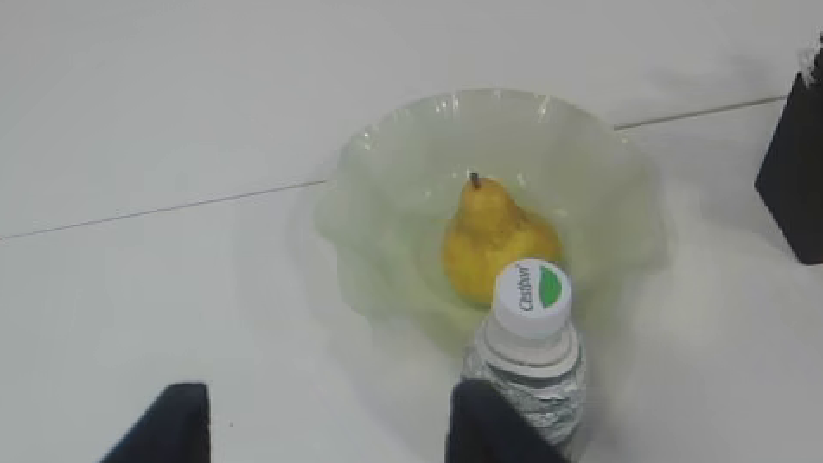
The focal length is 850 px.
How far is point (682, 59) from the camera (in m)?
0.68
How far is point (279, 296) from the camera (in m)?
0.59
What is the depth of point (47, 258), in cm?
64.4
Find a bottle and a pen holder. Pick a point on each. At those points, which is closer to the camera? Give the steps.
Bottle: pixel (526, 346), depth ≈ 36.5 cm
Pen holder: pixel (811, 173), depth ≈ 51.7 cm
Compare the depths: 36.5 < 51.7
Answer: bottle
